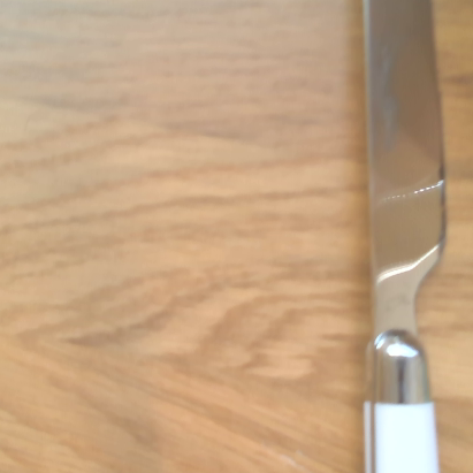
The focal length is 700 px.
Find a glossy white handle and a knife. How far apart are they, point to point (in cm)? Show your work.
Glossy white handle: pixel (402, 468), depth ≈ 14.1 cm
Knife: pixel (402, 96), depth ≈ 15.5 cm
Offset in the image plane ≈ 7.7 cm
Depth offset = 15.5 − 14.1 = 1.4 cm
Distance = √(offset in the image plane² + depth offset²) = √(7.7² + 1.4²) = 7.8 cm
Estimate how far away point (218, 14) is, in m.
0.155
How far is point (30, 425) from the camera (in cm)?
14.5
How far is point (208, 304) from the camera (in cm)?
14.9
